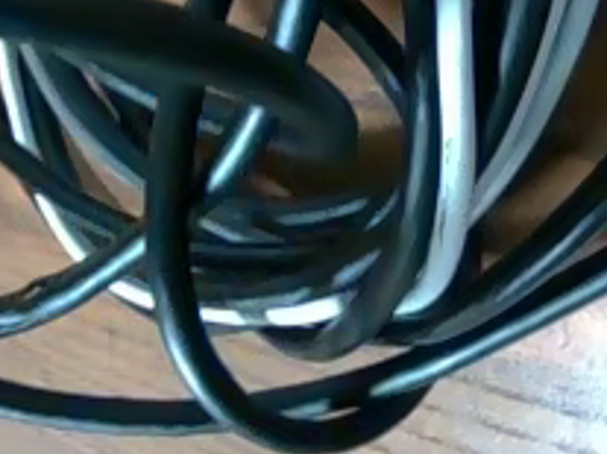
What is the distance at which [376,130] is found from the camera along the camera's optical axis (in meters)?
0.123

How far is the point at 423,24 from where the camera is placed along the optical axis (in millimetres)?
85

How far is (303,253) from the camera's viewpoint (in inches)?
4.76

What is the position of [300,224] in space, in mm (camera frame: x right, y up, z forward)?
(0, 0, 123)

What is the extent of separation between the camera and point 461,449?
0.131m

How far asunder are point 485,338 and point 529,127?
25 millimetres

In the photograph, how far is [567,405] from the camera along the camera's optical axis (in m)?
0.115

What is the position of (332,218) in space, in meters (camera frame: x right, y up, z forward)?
(0.004, 0.001, 0.121)

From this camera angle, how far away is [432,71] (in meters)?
0.085

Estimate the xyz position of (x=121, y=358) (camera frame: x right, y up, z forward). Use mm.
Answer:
(-36, -26, 194)

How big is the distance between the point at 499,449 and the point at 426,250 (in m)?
0.046

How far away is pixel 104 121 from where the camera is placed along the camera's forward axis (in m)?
0.136

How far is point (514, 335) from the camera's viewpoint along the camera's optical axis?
0.102m

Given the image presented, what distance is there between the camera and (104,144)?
138mm
